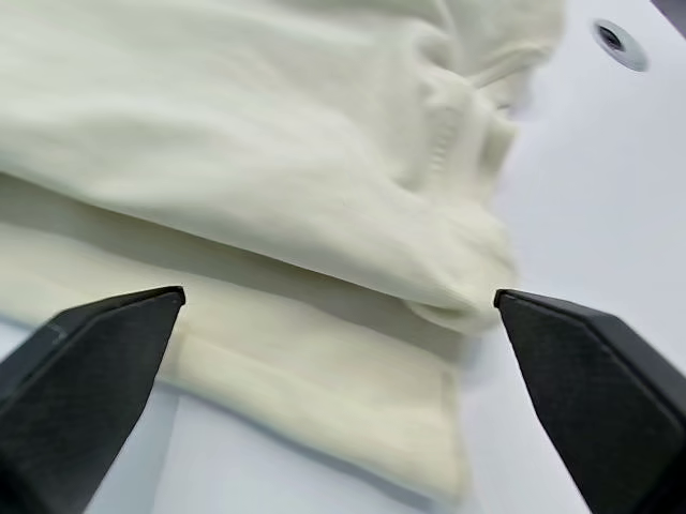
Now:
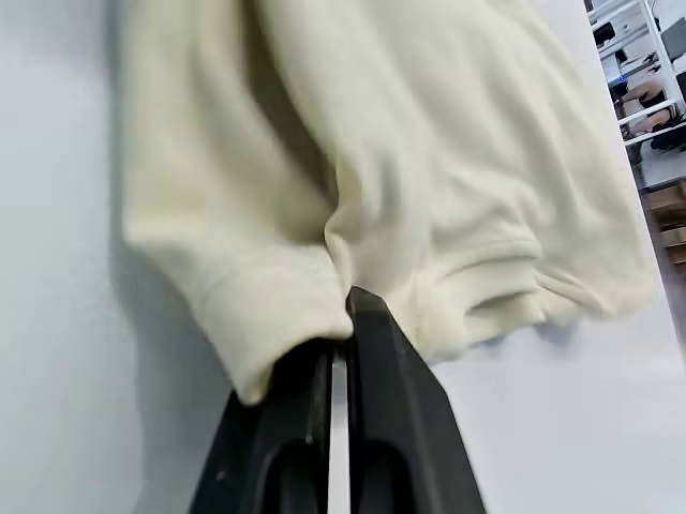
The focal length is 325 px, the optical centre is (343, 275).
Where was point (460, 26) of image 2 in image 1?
out of view
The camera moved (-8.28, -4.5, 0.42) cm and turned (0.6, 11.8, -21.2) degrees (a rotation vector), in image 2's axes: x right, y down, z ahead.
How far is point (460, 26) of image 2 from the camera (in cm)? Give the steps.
Same point in image 1: out of view, so can't triangulate
Depth ≈ 14.3 cm
